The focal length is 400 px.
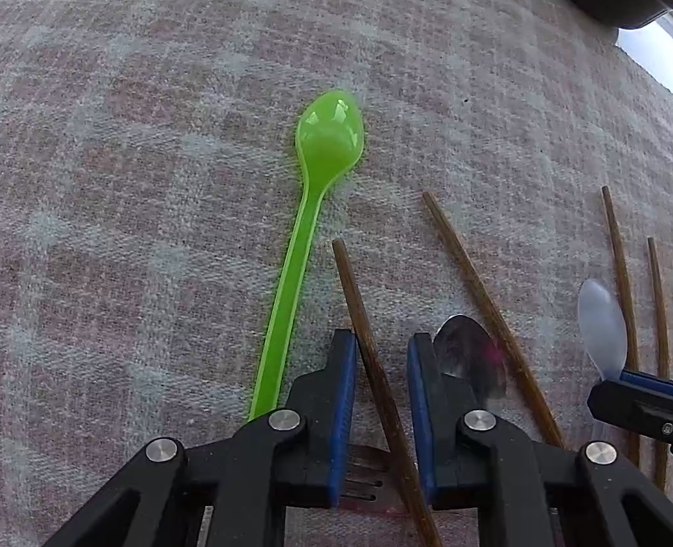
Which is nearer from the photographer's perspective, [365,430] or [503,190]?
[365,430]

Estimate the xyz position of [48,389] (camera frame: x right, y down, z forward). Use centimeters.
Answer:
(-9.3, 3.9, 10.0)

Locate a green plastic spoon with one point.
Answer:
(311, 196)

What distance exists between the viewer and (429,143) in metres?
0.150

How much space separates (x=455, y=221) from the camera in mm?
147

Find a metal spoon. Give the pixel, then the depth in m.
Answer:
[471,359], 0.130 m

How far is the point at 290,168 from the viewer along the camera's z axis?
0.133 meters

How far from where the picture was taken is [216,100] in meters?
0.130

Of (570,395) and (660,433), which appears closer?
(660,433)

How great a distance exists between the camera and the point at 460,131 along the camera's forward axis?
15.6cm

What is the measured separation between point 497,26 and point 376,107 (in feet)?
0.346

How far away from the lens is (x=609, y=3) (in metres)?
0.201

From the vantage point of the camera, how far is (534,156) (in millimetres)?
166

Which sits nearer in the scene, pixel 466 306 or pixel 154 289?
pixel 154 289

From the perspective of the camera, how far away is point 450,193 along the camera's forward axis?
0.488 feet

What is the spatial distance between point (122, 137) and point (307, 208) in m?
0.071

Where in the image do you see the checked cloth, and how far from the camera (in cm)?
[116,92], 12.0 cm

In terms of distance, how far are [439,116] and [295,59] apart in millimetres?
64

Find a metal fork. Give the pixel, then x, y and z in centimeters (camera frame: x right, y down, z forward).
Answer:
(367, 478), at (0.9, 6.9, 12.2)

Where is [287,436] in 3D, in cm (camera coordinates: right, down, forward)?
(-1.0, 3.3, 7.6)

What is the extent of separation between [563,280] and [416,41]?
12.9 cm
